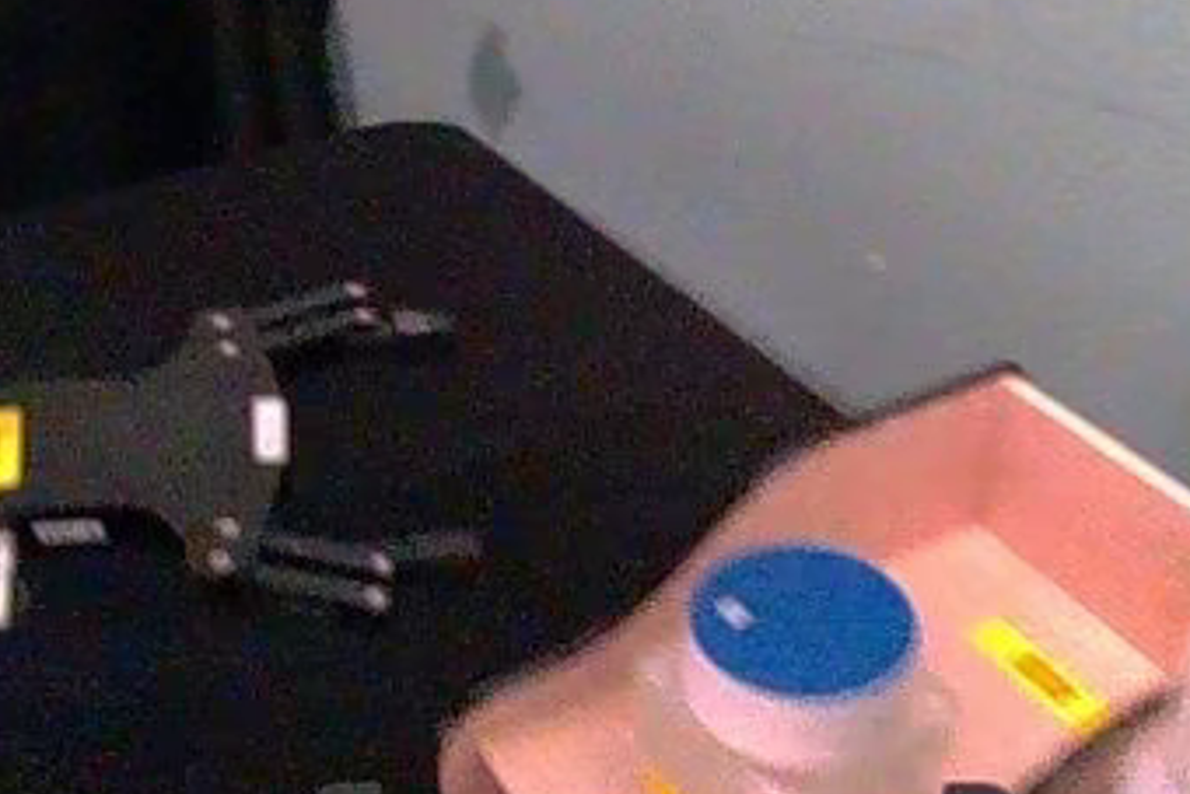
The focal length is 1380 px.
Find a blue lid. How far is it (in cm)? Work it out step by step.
Location: (803, 620)
Endpoints: (691, 622), (915, 622)
Span in pixels = 915 - 691 = 224 px
True span ≈ 5.0 cm
Depth = focal length · true span / span in pixels = 1380 · 5.0 / 224 = 30.8 cm
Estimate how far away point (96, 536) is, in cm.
38.0
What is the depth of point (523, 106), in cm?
81.7
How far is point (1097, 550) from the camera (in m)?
0.381
